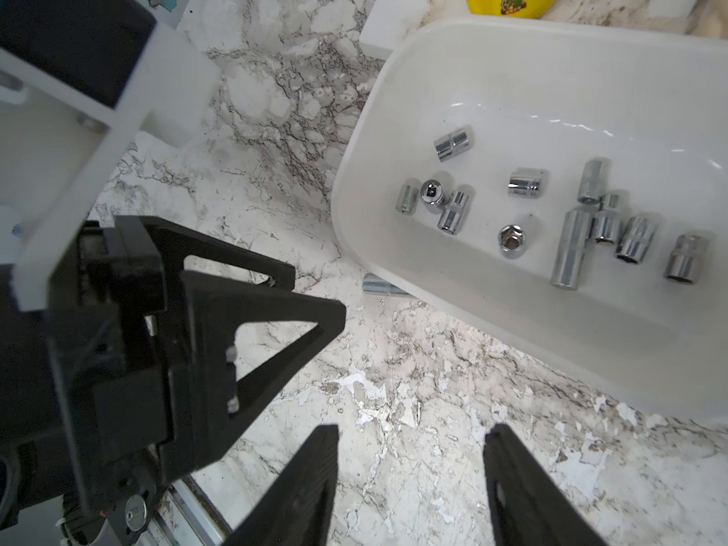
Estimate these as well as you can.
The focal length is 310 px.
Judging from the image, the small chrome steel socket located at x=690, y=249 is about 0.028 m long.
